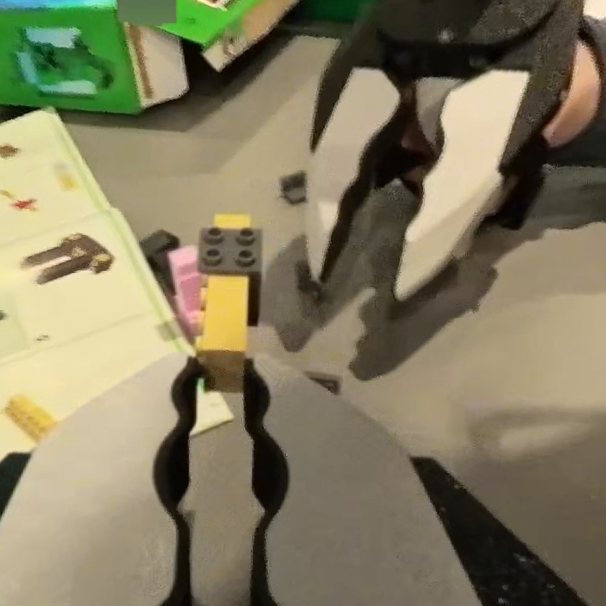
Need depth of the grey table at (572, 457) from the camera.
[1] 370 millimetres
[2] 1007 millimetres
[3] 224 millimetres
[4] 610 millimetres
3

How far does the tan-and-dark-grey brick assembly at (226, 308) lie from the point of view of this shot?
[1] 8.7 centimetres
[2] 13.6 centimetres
2

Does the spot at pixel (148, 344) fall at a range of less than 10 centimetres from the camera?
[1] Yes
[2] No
2

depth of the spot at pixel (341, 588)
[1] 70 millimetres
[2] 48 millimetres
1

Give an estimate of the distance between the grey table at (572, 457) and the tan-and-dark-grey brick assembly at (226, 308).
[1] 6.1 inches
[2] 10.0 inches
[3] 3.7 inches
1

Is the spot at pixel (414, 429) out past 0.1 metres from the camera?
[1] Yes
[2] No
1

